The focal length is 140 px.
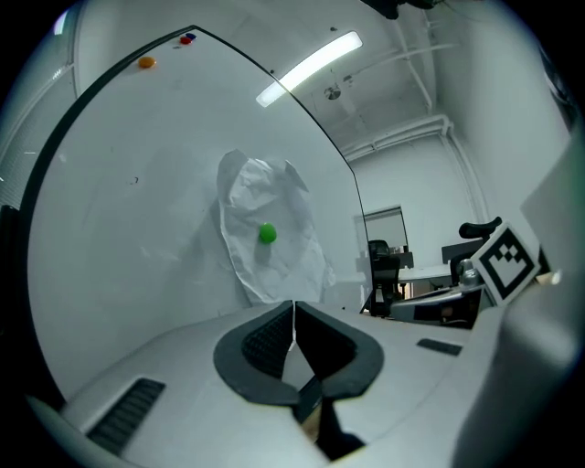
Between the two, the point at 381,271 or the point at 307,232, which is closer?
the point at 307,232

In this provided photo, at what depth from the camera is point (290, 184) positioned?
0.26 metres

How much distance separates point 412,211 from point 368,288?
1892 millimetres

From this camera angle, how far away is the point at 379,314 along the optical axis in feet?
4.39

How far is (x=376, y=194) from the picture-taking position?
218.9 cm

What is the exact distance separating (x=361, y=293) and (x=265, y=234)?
59.4 centimetres

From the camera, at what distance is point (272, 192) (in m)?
0.23

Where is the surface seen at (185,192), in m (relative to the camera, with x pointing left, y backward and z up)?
(0.113, -0.122, 0.044)

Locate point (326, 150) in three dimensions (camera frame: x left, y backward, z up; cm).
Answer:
(-15.1, -53.8, 36.5)

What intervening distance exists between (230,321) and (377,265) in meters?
1.69

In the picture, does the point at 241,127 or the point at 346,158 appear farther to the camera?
the point at 346,158

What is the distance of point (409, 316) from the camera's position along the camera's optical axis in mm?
132

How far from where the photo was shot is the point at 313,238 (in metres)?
0.30

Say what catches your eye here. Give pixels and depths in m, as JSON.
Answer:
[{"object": "sheet", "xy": [270, 246], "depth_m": 0.202}]

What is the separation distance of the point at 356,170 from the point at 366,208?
0.83 metres

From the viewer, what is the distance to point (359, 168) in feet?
7.91

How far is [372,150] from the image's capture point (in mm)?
2017

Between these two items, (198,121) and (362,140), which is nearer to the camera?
(198,121)
